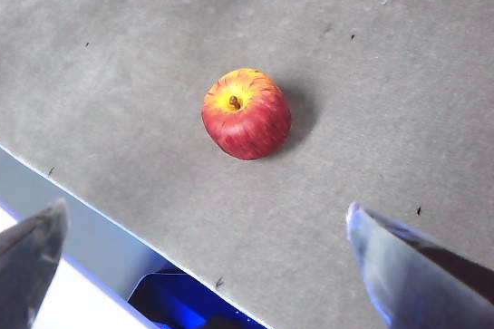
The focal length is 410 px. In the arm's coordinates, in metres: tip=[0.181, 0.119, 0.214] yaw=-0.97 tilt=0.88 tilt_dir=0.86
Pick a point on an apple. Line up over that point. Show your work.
Apple: pixel (245, 107)
Spot straight below the gripper: (290, 290)
Offset right in the image ≈ -0.016 m
Offset up in the image ≈ 0.125 m
Image right, in the arm's axes = (cos(yaw), sin(yaw)) = (cos(-0.97), sin(-0.97)) = (0.565, -0.825)
Image up, in the arm's axes = (-sin(yaw), cos(yaw)) = (0.825, 0.565)
Move = offset right * image right + offset up * image up = -0.016 * (0.565, -0.825) + 0.125 * (0.825, 0.565) = (0.094, 0.084) m
Goal = tip + move = (0.181, 0.119) + (0.094, 0.084) = (0.275, 0.203) m
Length of the move = sqrt(0.094^2 + 0.084^2) = 0.126 m
Lined up already (within 0.02 m)? 0.126 >= 0.02, so no
